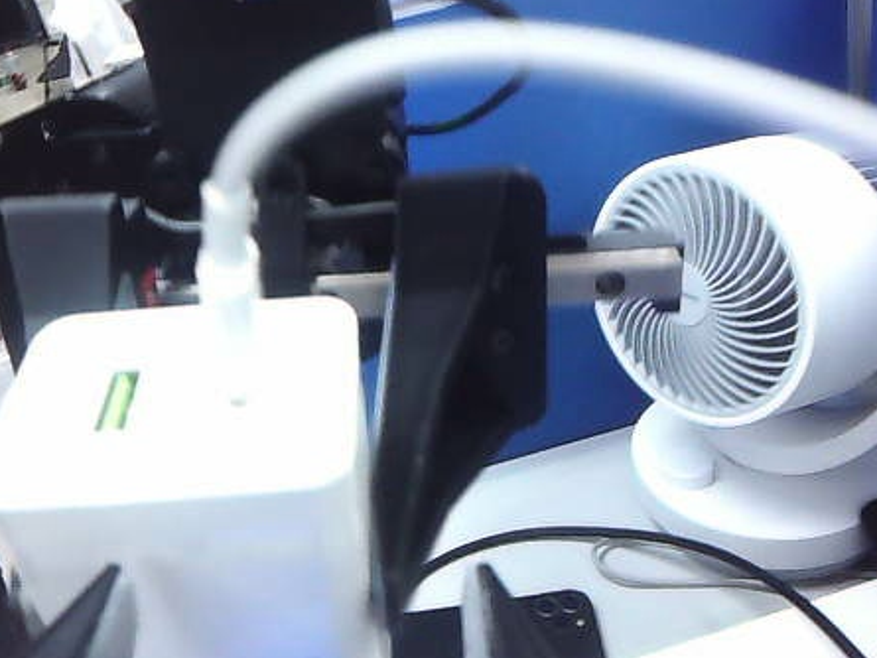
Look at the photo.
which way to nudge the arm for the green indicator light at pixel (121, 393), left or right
For the green indicator light at pixel (121, 393), it's left.

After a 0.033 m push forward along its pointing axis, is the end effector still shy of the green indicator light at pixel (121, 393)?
No.

